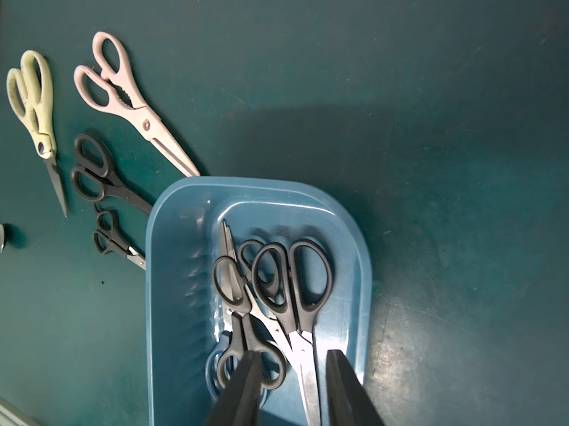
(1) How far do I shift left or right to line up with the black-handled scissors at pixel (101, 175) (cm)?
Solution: 21.3 cm to the left
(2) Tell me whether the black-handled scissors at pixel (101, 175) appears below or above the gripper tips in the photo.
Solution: above
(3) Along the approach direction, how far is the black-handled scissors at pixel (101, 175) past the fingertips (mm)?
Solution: about 227 mm
